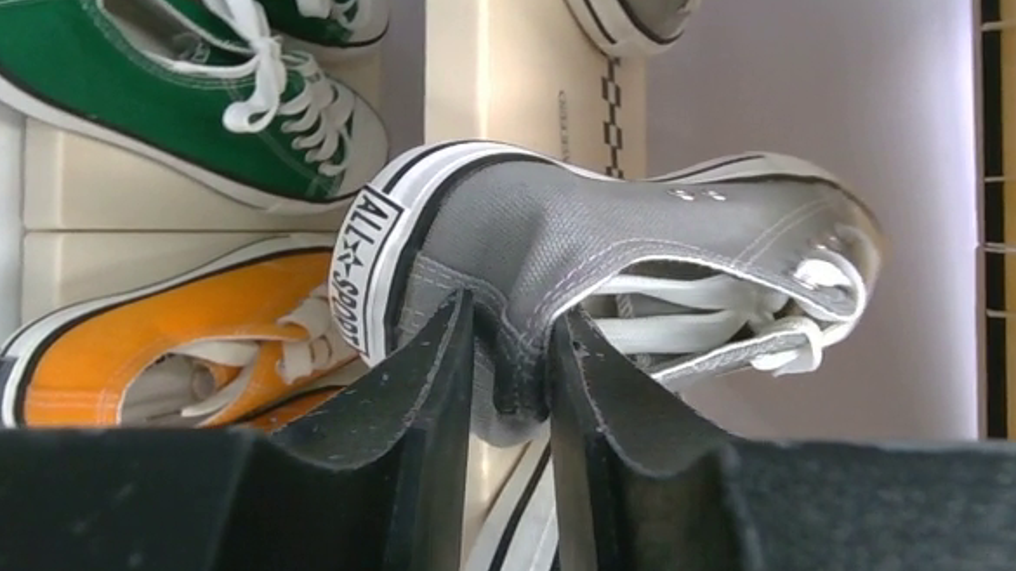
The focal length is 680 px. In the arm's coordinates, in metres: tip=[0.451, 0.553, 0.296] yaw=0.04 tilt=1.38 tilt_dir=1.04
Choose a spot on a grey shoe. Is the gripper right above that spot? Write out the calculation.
Grey shoe: at (667, 242)
Where the gripper would land: (381, 302)
Error right in the image: about 0.009 m
Error up in the image: about 0.014 m
Image right, in the arm's axes = (cos(yaw), sin(yaw)) = (cos(0.04), sin(0.04)) = (0.999, 0.040)
Image up, in the arm's axes = (-sin(yaw), cos(yaw)) = (-0.040, 0.999)
Move = error right * image right + error up * image up = 0.009 * (0.999, 0.040) + 0.014 * (-0.040, 0.999) = (0.008, 0.014) m
Target = tip + move = (0.451, 0.553) + (0.008, 0.014) = (0.459, 0.567) m
Distance to move = sqrt(0.008^2 + 0.014^2) = 0.016 m
Lined up (within 0.02 m)? 0.016 < 0.02, so yes
